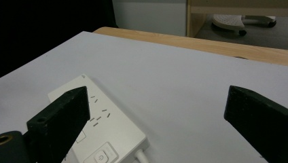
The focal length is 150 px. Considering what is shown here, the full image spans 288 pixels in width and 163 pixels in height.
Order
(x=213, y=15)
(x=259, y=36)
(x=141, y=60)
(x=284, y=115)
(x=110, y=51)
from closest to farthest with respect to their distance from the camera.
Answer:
1. (x=284, y=115)
2. (x=141, y=60)
3. (x=110, y=51)
4. (x=259, y=36)
5. (x=213, y=15)

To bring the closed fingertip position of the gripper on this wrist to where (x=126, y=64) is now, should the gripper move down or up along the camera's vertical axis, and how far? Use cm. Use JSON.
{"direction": "up", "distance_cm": 4.9}

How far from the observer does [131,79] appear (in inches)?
12.65

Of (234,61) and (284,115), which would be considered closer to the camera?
(284,115)

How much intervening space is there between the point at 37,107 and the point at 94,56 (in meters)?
0.194

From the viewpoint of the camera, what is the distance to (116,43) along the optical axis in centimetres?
46.5

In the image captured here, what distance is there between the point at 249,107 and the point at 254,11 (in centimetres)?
136.1

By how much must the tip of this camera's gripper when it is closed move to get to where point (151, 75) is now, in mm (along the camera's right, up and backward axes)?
(7, 19, -207)

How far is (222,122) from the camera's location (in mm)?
215

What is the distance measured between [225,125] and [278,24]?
72.25 inches

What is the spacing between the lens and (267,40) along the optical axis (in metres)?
1.267

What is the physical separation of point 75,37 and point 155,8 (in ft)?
3.174

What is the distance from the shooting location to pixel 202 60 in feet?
1.089

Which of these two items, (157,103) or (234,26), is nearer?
(157,103)

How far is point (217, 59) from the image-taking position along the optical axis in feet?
1.067

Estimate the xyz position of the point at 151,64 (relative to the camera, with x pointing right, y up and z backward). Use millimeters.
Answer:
(18, 41, -352)

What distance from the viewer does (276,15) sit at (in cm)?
103.2

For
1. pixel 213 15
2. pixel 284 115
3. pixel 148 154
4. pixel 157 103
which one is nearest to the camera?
pixel 284 115

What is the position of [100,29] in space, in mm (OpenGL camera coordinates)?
(-185, 221, -627)

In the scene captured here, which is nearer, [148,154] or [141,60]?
[148,154]

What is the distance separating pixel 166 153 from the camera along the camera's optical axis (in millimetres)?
197

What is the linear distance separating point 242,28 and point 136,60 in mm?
1468

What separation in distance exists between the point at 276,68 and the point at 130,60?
0.998 feet

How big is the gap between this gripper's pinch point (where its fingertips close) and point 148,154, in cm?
12.7

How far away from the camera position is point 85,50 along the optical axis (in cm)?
46.0

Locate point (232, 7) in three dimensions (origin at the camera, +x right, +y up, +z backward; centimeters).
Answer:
(67.7, 56.5, -112.4)

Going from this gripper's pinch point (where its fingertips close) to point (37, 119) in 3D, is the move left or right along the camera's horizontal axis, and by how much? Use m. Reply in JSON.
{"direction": "left", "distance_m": 0.053}
